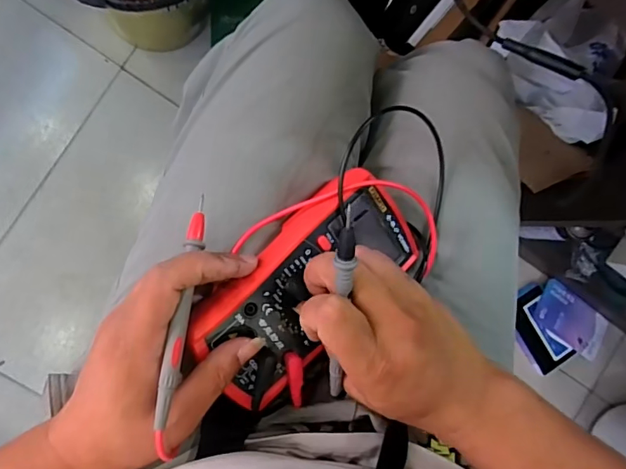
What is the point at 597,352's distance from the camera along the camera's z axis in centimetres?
104.8

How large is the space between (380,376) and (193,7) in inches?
27.81

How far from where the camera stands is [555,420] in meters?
0.311

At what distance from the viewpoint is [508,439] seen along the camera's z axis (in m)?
0.304

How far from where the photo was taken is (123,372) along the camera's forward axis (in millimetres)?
266

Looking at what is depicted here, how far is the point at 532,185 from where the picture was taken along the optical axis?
818mm

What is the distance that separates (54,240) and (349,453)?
0.758 meters

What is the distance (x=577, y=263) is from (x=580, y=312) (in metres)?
0.131

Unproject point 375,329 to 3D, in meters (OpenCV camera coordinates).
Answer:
(0.036, 0.055, 0.279)

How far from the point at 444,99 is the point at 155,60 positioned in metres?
0.666

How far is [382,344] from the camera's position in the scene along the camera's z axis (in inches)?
10.87

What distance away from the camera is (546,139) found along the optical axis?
0.771m

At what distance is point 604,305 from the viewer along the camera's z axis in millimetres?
1028

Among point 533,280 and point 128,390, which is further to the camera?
point 533,280

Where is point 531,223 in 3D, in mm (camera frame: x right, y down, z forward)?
(380, -19, 865)

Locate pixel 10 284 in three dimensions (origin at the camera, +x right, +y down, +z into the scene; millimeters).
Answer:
(-557, 92, 855)

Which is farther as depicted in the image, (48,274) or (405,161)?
(48,274)

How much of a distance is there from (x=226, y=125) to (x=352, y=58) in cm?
12.3

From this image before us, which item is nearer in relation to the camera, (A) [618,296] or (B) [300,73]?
(B) [300,73]

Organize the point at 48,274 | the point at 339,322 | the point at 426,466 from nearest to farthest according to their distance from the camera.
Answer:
the point at 339,322 → the point at 426,466 → the point at 48,274

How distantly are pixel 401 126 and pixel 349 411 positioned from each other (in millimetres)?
235

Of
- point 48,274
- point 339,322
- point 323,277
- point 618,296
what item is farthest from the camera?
point 618,296

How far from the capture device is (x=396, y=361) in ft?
0.900
